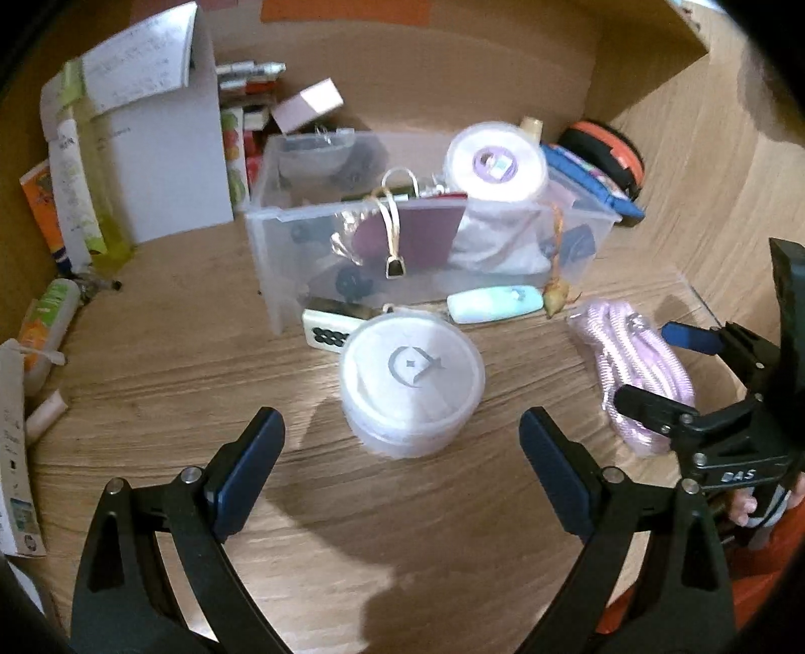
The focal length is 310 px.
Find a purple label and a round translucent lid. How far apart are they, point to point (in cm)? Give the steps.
Purple label: pixel (493, 164), depth ≈ 17.0 cm
Round translucent lid: pixel (412, 376), depth ≈ 12.8 cm
Gap across the image ≈ 13.3 cm
Depth gap = 17.0 - 12.8 = 4.2 cm
Distance = √(gap across the image² + depth gap²) = √(13.3² + 4.2²) = 13.9 cm
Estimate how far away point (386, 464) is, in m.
0.129
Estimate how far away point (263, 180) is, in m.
0.143
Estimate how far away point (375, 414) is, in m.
0.115
